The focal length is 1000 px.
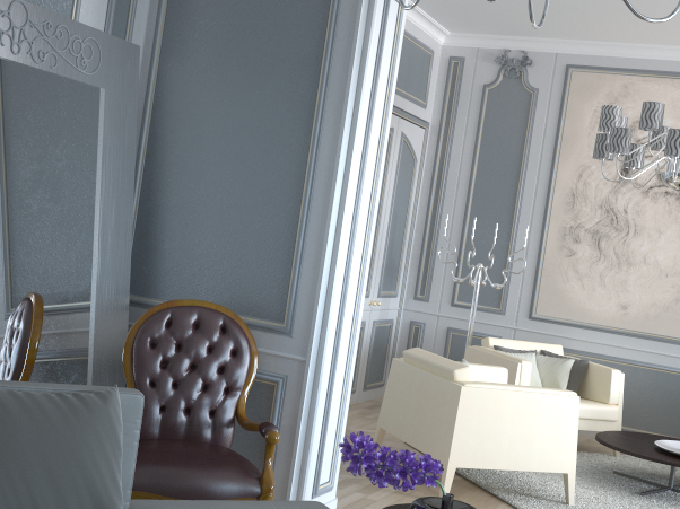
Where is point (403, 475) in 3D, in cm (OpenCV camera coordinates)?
(18, 61, 278)

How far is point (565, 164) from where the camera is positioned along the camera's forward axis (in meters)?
7.09

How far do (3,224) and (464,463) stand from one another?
2355 mm

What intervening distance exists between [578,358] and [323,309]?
3.36 metres

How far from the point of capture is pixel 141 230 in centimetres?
415

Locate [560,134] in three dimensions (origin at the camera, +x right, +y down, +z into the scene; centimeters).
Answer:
(158, -85, 711)

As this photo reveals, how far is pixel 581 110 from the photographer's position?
7.06 meters

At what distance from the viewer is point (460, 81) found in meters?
7.43

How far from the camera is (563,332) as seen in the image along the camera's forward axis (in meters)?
7.05

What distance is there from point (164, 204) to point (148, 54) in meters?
0.63

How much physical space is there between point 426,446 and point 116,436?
258 centimetres

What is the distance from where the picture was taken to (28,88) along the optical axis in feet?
11.5

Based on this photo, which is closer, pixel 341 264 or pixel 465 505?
pixel 465 505

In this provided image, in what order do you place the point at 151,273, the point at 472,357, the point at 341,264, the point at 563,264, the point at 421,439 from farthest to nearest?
the point at 563,264 > the point at 472,357 > the point at 421,439 > the point at 151,273 > the point at 341,264

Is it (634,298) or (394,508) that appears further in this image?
(634,298)

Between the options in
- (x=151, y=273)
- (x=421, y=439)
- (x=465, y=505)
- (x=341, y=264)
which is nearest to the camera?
(x=465, y=505)

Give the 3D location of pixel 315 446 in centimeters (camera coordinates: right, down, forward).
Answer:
(-9, 74, 385)

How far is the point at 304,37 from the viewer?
389 centimetres

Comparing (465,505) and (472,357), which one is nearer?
(465,505)

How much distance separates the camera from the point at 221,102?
402 centimetres

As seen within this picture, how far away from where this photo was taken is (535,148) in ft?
23.6

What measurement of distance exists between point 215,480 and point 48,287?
3.09 feet

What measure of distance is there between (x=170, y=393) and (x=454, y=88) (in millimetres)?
4422
